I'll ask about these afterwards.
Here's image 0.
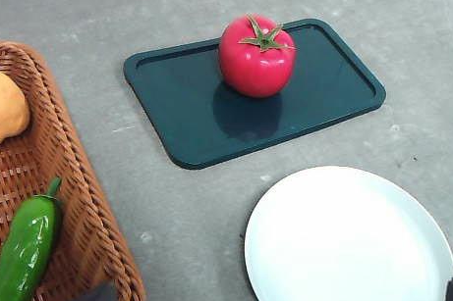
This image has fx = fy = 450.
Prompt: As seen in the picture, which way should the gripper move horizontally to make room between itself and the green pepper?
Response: right

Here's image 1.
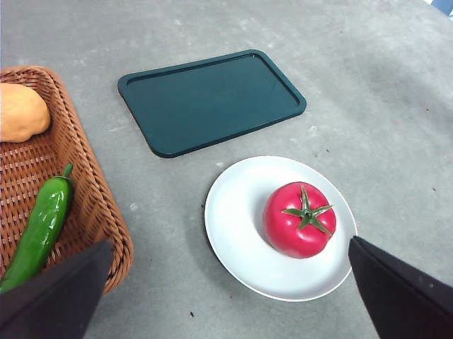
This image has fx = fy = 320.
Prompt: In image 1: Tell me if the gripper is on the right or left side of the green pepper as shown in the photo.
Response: right

